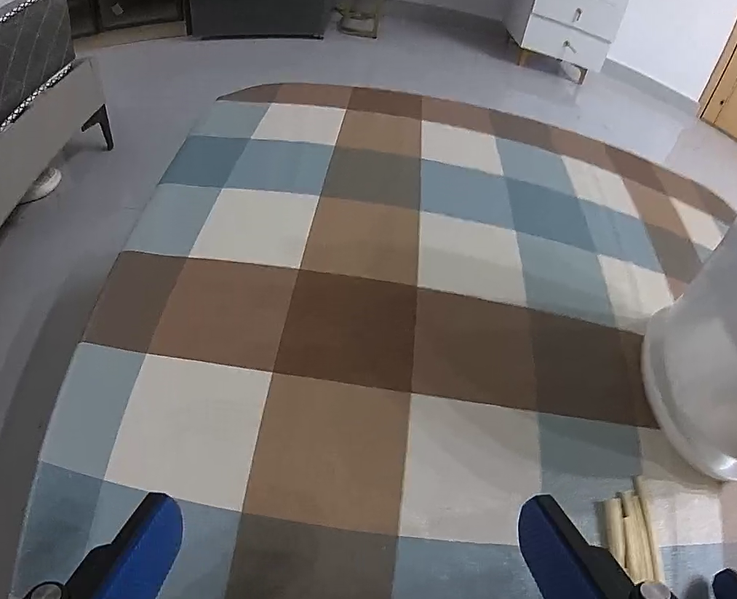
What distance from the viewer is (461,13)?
1692 mm

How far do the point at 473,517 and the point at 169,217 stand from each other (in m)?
0.232

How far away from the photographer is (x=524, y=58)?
1482 mm

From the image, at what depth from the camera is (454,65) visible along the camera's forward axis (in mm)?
1377

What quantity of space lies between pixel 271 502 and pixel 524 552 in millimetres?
100

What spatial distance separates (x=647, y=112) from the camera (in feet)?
5.102

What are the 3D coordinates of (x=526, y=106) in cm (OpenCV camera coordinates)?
(48.4, -61.4, 124.6)

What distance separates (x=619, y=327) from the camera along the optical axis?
24.0 cm

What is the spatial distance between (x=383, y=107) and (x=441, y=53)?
1.325m

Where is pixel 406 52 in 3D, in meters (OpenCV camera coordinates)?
(0.138, -0.874, 1.399)

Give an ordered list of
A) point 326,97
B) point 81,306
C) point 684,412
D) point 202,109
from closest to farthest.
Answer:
point 684,412, point 326,97, point 81,306, point 202,109

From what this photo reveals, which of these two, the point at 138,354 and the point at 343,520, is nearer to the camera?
the point at 343,520

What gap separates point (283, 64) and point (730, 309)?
135.9 cm

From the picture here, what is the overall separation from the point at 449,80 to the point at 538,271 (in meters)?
1.230

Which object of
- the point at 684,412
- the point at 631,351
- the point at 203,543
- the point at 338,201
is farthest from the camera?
the point at 338,201

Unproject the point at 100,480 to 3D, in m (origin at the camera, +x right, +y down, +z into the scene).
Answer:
(-0.113, 0.071, 0.152)

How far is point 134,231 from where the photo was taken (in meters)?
0.242

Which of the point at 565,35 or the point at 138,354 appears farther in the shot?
the point at 565,35

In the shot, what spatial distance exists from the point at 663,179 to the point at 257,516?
0.469 metres

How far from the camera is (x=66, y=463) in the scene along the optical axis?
6.05 inches

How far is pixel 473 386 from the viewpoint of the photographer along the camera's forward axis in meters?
0.202

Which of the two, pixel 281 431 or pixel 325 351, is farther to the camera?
pixel 325 351

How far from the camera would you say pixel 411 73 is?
1.270 metres
